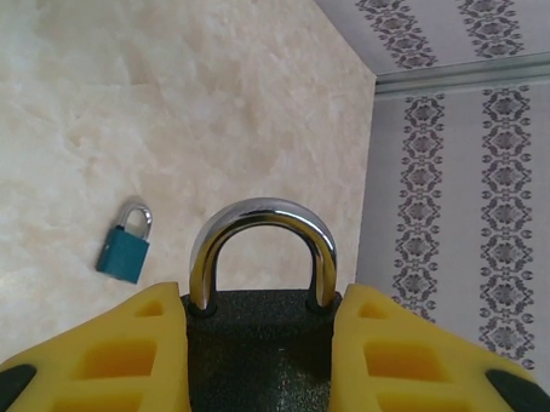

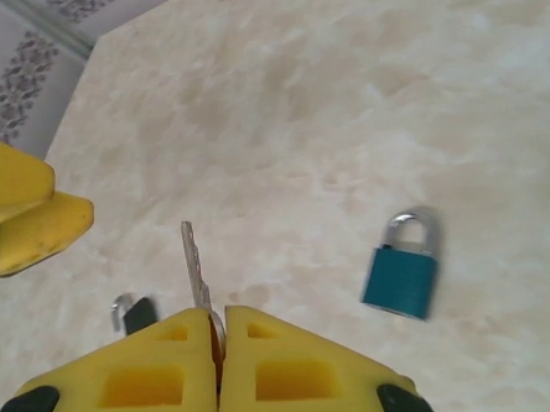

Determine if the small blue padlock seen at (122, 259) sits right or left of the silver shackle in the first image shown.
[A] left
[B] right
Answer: A
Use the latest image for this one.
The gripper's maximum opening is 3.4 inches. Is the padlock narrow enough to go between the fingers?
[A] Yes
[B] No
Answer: A
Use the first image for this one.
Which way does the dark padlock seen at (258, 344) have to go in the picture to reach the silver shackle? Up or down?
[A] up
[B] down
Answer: A
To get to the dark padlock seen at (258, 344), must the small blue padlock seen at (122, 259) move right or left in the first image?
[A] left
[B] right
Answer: B
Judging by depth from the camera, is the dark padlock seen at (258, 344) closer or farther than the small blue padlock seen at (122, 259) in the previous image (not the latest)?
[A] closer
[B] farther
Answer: A
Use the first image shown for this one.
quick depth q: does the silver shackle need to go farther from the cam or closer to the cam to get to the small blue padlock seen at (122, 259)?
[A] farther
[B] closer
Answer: A
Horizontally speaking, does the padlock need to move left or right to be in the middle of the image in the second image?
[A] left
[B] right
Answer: A
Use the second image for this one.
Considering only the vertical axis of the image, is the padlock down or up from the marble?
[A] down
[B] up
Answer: A
